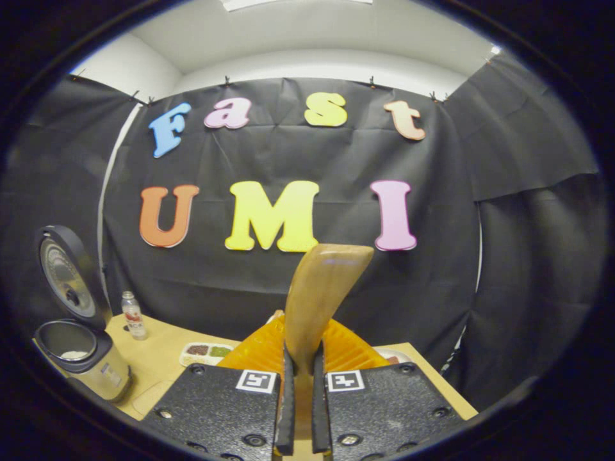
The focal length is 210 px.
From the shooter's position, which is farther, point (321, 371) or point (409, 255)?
point (409, 255)

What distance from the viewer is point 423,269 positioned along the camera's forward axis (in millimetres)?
697

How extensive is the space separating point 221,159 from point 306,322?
0.88m

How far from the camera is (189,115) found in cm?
78.2

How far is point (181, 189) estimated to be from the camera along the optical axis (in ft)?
2.39

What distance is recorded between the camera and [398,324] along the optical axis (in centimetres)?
67.6

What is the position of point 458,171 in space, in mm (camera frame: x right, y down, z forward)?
(703, -312, 719)

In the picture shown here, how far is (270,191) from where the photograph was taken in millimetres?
780

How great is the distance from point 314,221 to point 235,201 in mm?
323

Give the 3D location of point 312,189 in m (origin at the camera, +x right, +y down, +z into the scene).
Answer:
(0.022, -0.182, 0.779)

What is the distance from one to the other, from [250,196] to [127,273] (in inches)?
28.51

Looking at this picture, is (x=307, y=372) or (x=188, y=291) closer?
(x=307, y=372)

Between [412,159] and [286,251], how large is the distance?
0.69 metres

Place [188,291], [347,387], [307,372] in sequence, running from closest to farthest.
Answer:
1. [347,387]
2. [307,372]
3. [188,291]

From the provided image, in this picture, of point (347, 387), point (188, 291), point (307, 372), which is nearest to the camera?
point (347, 387)

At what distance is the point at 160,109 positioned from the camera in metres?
0.76

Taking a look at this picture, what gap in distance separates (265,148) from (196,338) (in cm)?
89.0

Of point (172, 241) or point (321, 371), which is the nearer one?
point (321, 371)

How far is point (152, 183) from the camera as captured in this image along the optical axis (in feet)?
2.37

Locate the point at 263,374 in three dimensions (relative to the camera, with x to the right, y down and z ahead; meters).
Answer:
(-0.017, 0.065, 0.060)

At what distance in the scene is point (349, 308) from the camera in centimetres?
69.1

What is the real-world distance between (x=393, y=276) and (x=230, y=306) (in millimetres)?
624

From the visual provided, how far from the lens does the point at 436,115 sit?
0.77 meters
